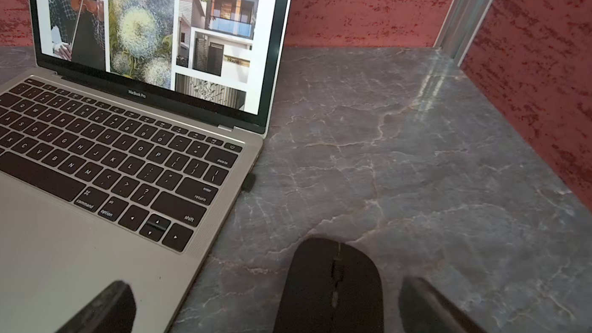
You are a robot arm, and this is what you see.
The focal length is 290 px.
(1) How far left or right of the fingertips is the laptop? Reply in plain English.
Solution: Seen from the wrist camera, the laptop is offset from the fingertips by 0.157m left.
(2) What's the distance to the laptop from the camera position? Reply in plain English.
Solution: From the viewpoint of this photo, the laptop is 0.231m away.
